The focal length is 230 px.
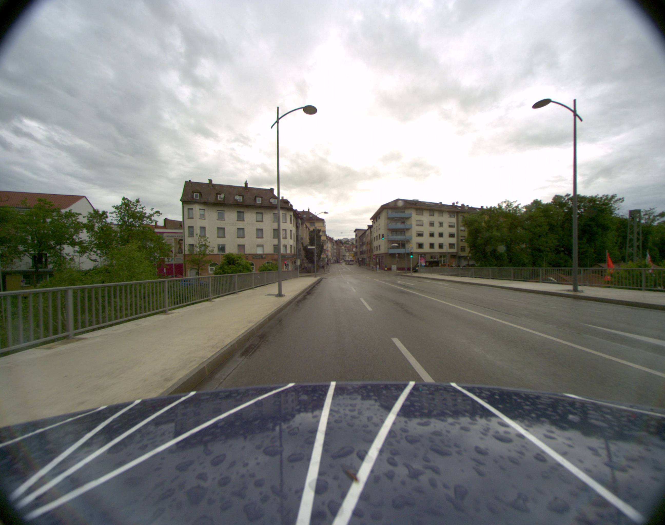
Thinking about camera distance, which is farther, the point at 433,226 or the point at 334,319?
the point at 433,226

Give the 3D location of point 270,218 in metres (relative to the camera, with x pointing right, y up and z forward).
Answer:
(-12.45, 9.22, 45.95)

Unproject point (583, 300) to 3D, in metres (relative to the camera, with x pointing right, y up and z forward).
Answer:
(11.15, -1.60, 10.44)

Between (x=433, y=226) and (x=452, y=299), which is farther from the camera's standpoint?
(x=433, y=226)

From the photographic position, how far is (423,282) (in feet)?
90.2

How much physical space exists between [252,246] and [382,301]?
120ft

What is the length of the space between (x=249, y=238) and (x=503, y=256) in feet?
155

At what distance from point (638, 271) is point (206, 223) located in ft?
166

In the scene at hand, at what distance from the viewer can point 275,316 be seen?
722 centimetres

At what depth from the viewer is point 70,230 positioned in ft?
87.2

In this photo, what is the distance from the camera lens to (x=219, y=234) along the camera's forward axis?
42875 millimetres

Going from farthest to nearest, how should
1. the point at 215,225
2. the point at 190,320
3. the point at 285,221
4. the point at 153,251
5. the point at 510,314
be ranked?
1. the point at 285,221
2. the point at 215,225
3. the point at 153,251
4. the point at 510,314
5. the point at 190,320

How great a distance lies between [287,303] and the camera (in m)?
9.71

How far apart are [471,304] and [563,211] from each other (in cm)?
5862

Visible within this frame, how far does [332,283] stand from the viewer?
858 inches

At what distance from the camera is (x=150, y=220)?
2955cm

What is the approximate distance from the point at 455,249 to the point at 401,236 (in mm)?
17972

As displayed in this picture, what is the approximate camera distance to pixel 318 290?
51.7ft

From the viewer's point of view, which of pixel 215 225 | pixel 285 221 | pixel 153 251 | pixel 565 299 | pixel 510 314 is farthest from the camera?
pixel 285 221

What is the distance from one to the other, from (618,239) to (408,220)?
55854 mm

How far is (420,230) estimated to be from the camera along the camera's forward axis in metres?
60.6

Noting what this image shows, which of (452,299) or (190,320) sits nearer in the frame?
(190,320)

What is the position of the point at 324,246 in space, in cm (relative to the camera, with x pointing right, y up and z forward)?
(-266, 533, 6693)
